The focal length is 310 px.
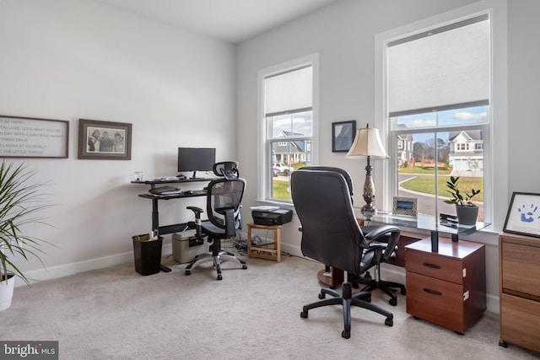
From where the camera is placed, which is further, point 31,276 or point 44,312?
point 31,276

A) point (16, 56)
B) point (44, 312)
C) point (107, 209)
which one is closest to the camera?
point (44, 312)

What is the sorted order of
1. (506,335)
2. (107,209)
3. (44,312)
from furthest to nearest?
(107,209) > (44,312) > (506,335)

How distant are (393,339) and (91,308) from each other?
7.81 ft

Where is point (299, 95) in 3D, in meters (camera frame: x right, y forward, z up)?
(0.40, 4.06, 1.12)

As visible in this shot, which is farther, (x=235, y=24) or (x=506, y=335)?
(x=235, y=24)

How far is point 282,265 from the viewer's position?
363cm

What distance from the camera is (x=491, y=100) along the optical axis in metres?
2.51

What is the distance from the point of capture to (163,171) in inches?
162

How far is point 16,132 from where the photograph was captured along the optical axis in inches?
119

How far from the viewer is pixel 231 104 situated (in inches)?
191

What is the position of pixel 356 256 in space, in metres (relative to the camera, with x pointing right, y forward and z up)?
(0.58, 2.04, -0.51)

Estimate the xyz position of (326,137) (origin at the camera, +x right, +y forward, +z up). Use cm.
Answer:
(69, 370, 51)

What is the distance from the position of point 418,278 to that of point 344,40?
2623 mm

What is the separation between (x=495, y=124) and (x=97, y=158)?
3.97 meters

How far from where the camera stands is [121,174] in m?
3.75

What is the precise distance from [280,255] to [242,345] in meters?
1.95

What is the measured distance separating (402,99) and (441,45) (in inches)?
22.0

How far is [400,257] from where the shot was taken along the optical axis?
2957 mm

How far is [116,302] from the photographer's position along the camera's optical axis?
8.79ft

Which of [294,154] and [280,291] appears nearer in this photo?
[280,291]

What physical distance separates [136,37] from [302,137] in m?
2.43

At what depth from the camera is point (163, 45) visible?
4051 mm
